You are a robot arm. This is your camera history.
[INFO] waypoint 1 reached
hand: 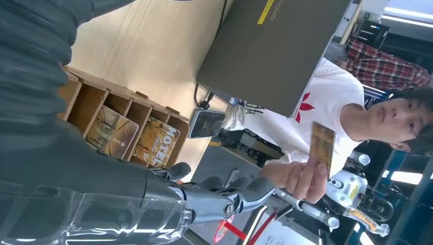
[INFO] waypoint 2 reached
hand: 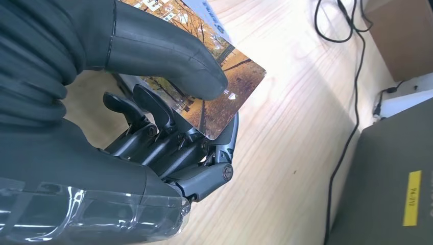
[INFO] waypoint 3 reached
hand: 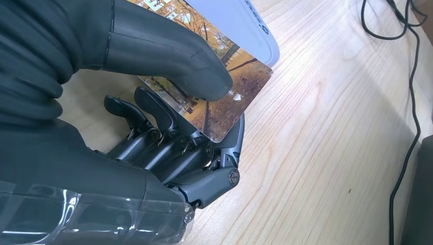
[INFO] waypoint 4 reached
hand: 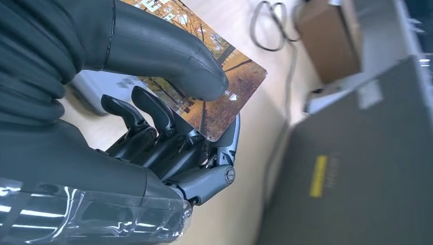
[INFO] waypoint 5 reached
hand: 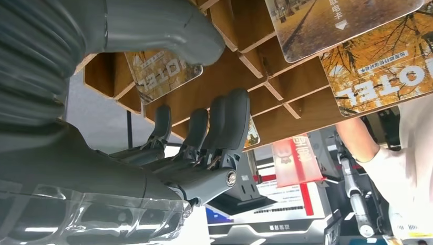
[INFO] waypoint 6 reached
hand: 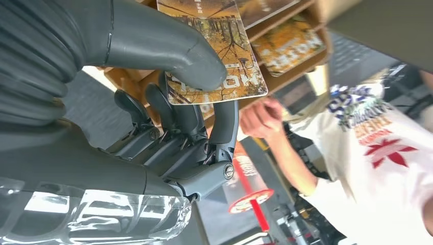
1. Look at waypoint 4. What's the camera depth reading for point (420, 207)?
Its depth is about 7.6 in.
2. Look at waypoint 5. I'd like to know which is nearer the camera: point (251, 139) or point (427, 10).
Point (427, 10), it seems.
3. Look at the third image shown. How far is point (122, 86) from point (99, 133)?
Around 1.6 in.
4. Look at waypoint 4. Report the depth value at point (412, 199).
It's 8.0 in away.
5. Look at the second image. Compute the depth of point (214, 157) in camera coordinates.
It's 5.2 in away.
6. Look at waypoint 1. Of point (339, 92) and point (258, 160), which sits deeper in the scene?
point (258, 160)
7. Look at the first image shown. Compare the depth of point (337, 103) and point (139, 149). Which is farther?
Point (337, 103) is farther.
